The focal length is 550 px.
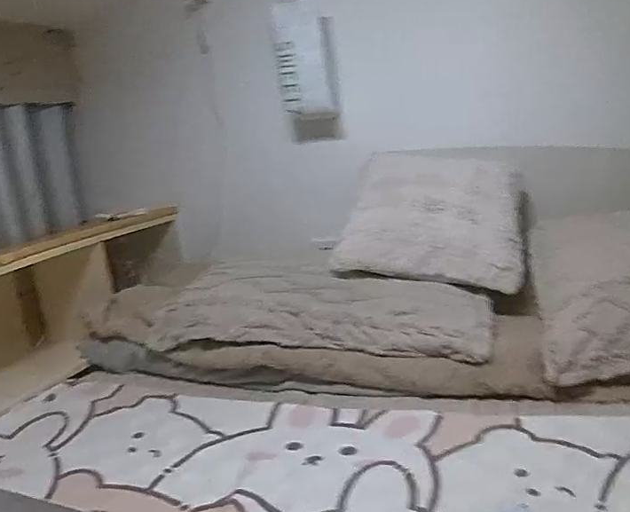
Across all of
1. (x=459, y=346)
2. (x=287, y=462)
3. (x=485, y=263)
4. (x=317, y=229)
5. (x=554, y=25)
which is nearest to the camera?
(x=287, y=462)

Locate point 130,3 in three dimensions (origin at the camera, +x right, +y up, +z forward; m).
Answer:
(-0.494, 0.766, 1.425)

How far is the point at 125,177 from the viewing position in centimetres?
155.8

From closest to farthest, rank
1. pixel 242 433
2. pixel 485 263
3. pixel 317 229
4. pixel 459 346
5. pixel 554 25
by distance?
1. pixel 242 433
2. pixel 459 346
3. pixel 485 263
4. pixel 554 25
5. pixel 317 229

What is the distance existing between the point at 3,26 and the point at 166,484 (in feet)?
4.26

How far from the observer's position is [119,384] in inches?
40.17

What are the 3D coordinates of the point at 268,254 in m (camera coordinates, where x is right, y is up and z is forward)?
(-0.119, 0.005, 1.417)

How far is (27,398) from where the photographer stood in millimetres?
939

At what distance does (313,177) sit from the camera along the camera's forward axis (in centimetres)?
139.2

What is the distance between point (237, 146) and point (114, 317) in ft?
1.86

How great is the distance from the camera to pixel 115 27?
145.5cm

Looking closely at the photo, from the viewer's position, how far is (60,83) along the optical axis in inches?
57.96

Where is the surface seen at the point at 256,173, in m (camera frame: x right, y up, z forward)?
(-0.147, 0.219, 1.434)

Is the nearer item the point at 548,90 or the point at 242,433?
the point at 242,433

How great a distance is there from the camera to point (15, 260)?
0.95m

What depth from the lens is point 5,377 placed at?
1076 mm

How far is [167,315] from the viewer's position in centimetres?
108.6

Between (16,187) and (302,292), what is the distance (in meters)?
0.85

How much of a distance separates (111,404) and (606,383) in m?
0.89

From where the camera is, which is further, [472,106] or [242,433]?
[472,106]

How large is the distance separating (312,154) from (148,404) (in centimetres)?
74.6

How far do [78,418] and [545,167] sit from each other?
1137mm

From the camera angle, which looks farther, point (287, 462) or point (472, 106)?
point (472, 106)
